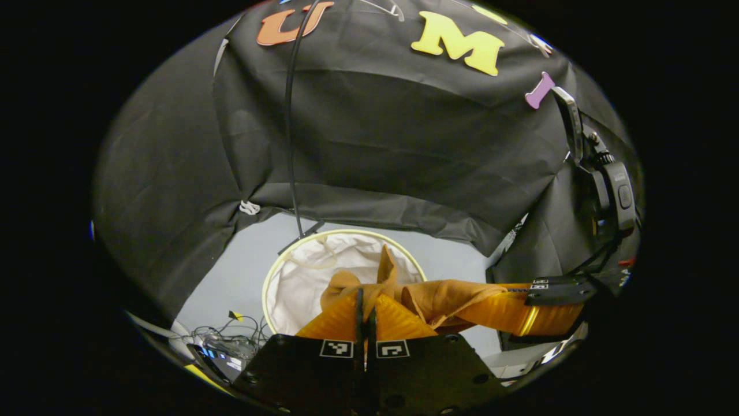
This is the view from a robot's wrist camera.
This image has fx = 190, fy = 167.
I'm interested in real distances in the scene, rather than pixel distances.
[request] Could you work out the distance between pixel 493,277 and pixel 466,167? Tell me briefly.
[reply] About 0.717 m, straight-line.
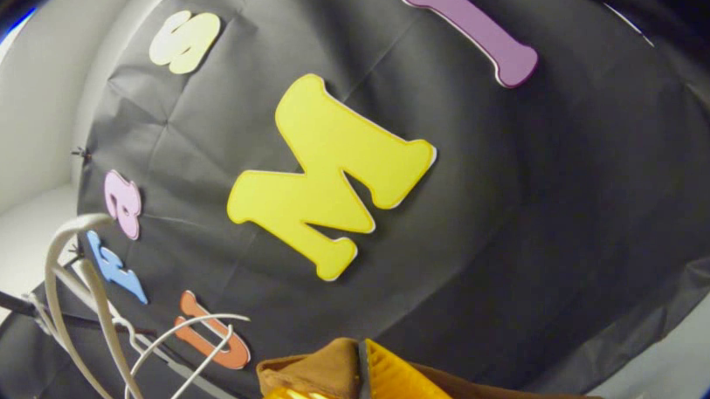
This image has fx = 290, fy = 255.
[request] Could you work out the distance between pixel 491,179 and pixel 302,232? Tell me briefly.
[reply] About 0.359 m, straight-line.
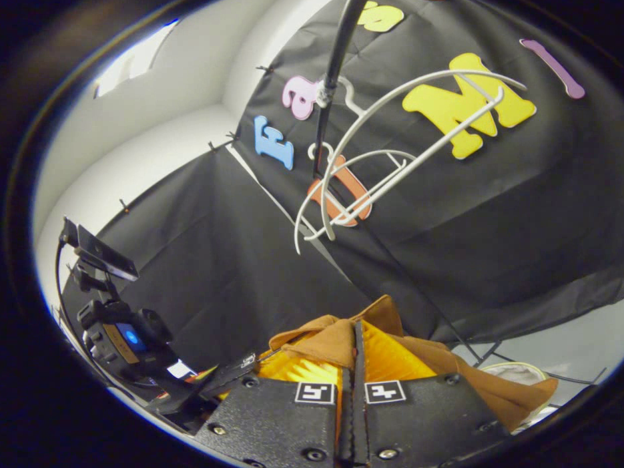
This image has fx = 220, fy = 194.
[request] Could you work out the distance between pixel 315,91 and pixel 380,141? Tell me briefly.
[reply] About 0.391 m, straight-line.
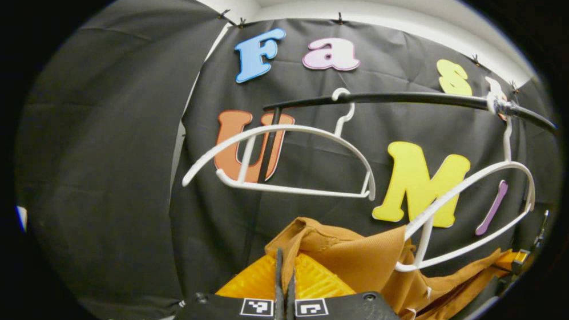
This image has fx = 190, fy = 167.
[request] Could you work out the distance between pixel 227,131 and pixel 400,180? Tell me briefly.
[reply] About 0.633 m, straight-line.
